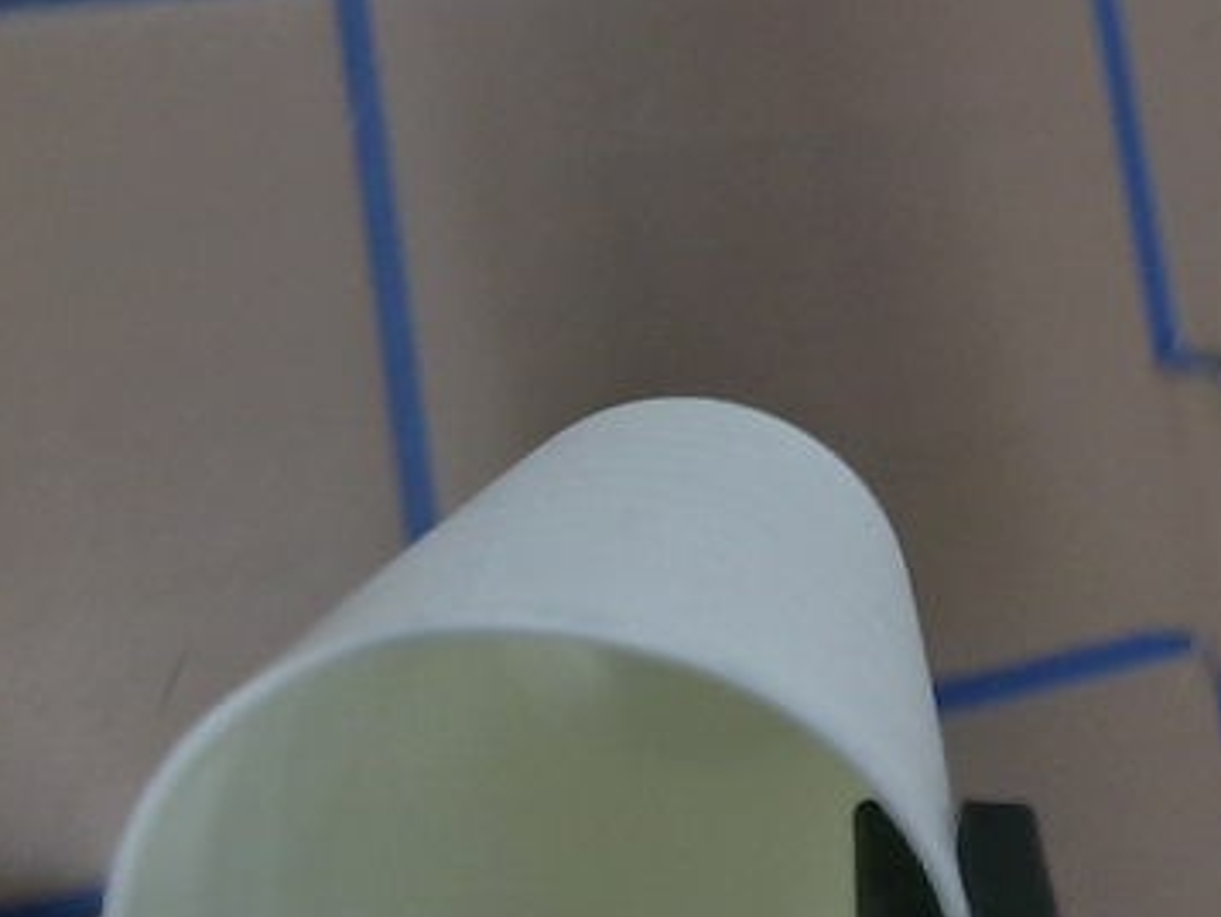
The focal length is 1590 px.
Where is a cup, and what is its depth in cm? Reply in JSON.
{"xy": [542, 792], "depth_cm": 20.2}
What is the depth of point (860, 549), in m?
0.190
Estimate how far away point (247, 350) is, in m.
0.442
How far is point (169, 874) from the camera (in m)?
0.157
